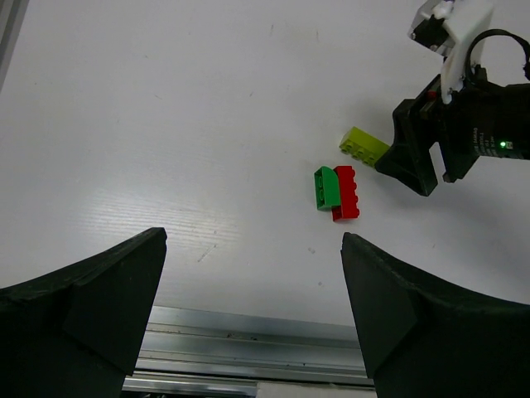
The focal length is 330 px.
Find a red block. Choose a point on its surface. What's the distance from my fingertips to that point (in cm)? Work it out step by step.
Where the fingertips would meet: at (251, 238), depth ≈ 14.9 cm
Red block: at (349, 211), depth ≈ 37.6 cm
Ahead = object depth - fingertip depth = 37.6 - 14.9 = 22.7 cm
Right of the fingertips ≈ 10.3 cm
Down from the fingertips ≈ -0.6 cm
Distance = sqrt(ahead^2 + right^2 + down^2) = sqrt(22.7^2 + 10.3^2 + (-0.6)^2) = 24.9 cm
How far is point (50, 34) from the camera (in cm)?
39.4
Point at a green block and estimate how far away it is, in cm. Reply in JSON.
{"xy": [326, 180], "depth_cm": 37.8}
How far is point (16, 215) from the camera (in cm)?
35.3
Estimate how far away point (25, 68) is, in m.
0.38
